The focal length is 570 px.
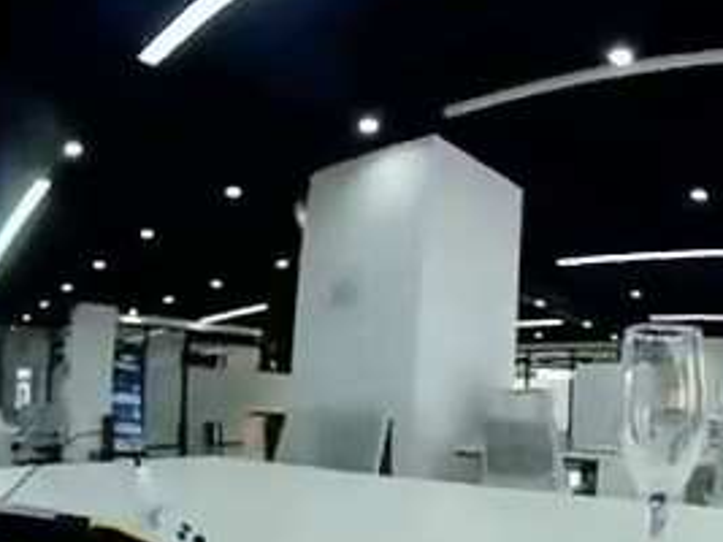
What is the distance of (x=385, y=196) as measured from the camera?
274.4 centimetres

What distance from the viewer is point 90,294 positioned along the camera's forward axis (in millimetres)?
5989

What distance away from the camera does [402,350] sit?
2389 millimetres

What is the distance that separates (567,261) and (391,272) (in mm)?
2467

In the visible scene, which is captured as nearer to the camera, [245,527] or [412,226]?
[245,527]

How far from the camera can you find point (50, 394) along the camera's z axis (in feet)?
18.004

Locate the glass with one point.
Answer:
(662, 459)

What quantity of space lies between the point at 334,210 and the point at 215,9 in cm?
125.5

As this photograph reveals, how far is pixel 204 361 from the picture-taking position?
5.484 metres

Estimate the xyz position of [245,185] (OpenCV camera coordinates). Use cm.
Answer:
(-93.5, -69.6, 445.9)

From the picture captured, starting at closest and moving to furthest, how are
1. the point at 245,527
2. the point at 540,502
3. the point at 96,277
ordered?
the point at 245,527 < the point at 540,502 < the point at 96,277

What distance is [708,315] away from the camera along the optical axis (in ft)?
14.025

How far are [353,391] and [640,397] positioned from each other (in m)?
2.309

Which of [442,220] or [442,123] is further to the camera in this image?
[442,123]

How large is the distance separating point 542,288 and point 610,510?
3929 millimetres

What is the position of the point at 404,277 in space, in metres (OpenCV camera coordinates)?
(0.187, 0.031, 2.488)

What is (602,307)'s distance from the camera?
4.596m

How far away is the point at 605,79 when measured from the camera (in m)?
2.809
